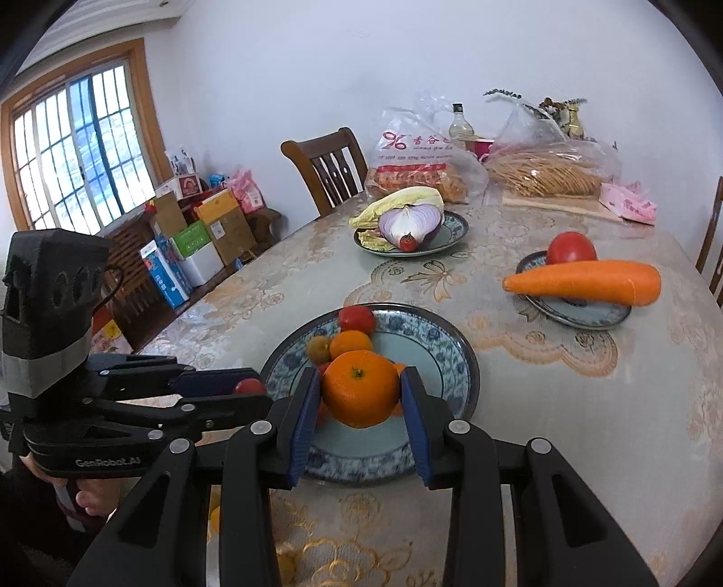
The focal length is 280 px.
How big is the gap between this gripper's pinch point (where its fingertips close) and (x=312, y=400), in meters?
0.034

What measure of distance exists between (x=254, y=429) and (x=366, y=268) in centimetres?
31.1

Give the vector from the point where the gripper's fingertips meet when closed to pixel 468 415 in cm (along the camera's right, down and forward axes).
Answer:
(6.7, 3.5, 3.0)

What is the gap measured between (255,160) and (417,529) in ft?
6.132

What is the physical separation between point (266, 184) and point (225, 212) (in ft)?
1.063

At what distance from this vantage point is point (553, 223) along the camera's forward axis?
0.388 meters

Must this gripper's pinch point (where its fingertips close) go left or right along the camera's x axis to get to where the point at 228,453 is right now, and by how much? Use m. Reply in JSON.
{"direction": "left", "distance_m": 0.038}

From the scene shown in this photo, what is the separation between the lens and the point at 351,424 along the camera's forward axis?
0.112 m

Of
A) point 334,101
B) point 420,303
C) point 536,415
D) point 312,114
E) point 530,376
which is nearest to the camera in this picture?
point 536,415

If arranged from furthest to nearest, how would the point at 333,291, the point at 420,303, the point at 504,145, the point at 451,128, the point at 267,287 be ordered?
the point at 451,128, the point at 504,145, the point at 267,287, the point at 333,291, the point at 420,303

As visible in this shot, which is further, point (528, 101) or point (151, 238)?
point (151, 238)

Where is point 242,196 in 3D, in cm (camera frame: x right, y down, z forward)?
(-79.3, -71.0, 162.3)

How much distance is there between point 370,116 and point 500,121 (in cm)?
57.3

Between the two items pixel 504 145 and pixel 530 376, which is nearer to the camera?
pixel 530 376

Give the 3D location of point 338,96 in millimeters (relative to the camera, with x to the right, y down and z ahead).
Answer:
(-113, -973, 1042)

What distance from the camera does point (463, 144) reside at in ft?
2.191

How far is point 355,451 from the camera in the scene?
168 millimetres

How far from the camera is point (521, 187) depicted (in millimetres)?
479

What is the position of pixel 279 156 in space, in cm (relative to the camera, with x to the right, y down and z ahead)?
(-48.7, -85.8, 141.6)

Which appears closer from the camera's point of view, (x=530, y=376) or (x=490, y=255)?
(x=530, y=376)

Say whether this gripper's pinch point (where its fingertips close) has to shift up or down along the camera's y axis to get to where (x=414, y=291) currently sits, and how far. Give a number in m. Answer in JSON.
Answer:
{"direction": "up", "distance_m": 0.050}

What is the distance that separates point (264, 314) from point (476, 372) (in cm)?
25.3

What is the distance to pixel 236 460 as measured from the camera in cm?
6.1

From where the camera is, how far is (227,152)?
155.6 centimetres

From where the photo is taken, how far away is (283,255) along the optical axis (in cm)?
47.0

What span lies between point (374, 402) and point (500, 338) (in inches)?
6.68

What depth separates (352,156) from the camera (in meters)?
1.006
